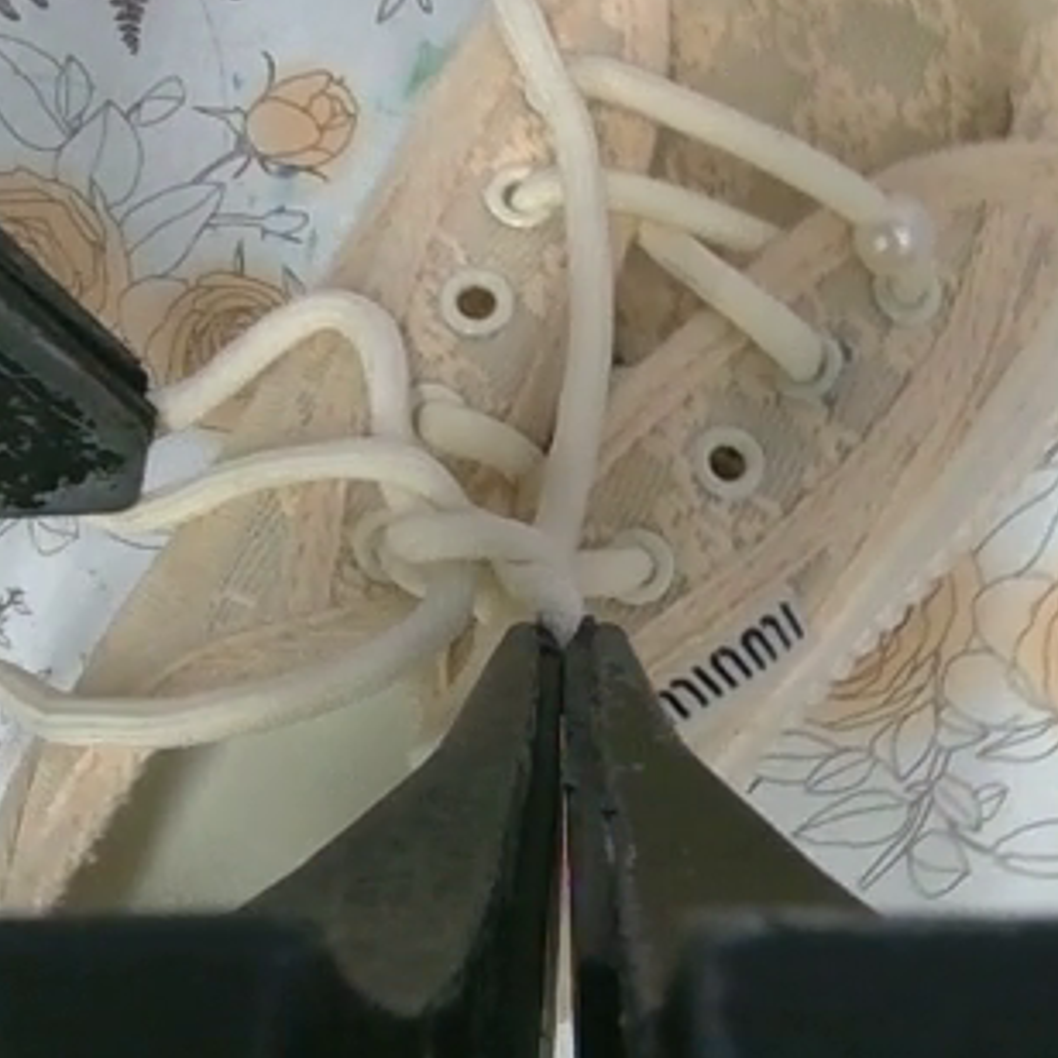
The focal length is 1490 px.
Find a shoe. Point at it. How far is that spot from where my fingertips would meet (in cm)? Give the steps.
Where the fingertips would meet: at (566, 660), depth: about 14.9 cm
Shoe: at (705, 321), depth: about 17.8 cm
Ahead = object depth - fingertip depth = 17.8 - 14.9 = 2.9 cm
Right of the fingertips: about 1.7 cm
Down from the fingertips: about -3.7 cm
Distance = sqrt(ahead^2 + right^2 + down^2) = sqrt(2.9^2 + 1.7^2 + (-3.7)^2) = 5.0 cm
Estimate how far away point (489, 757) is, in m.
0.106
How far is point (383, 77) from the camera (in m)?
0.244
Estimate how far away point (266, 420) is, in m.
0.174
